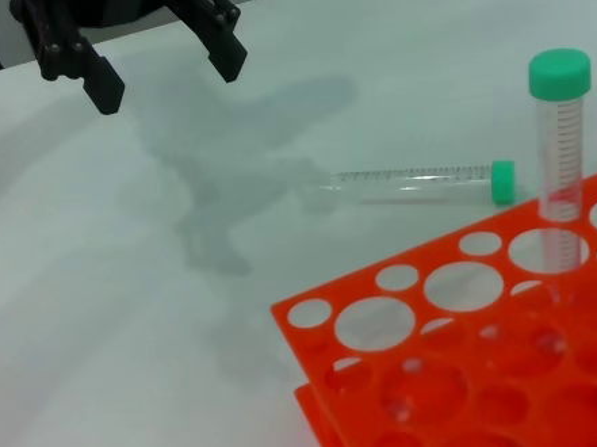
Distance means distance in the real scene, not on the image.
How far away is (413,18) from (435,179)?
0.244 m

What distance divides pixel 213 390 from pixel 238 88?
307mm

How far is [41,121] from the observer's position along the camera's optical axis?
65.2 cm

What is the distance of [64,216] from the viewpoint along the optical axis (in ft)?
1.746

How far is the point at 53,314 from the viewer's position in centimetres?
45.3

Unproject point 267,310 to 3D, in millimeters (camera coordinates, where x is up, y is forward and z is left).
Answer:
(-45, 421, 16)

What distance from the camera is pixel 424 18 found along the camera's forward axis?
0.671m

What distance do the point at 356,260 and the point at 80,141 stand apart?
0.890 ft

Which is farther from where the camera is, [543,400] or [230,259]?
[230,259]

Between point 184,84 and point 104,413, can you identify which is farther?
point 184,84

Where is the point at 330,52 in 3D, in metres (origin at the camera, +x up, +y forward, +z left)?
(0.138, 0.655, -0.026)

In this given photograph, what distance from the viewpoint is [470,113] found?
0.532m

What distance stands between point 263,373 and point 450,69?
29.8 centimetres

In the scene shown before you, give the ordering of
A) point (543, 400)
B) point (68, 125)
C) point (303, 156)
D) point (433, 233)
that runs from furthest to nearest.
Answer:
1. point (68, 125)
2. point (303, 156)
3. point (433, 233)
4. point (543, 400)

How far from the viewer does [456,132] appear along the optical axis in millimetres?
517

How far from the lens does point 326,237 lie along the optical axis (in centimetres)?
45.9

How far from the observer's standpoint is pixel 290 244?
460 mm

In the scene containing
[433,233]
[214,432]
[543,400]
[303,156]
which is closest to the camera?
[543,400]

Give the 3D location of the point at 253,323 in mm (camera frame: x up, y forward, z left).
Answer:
(-50, 415, 22)

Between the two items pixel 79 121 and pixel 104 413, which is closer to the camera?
pixel 104 413

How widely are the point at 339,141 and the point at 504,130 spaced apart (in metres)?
0.107

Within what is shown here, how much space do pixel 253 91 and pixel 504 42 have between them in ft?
0.628

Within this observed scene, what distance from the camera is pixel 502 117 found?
0.520 m
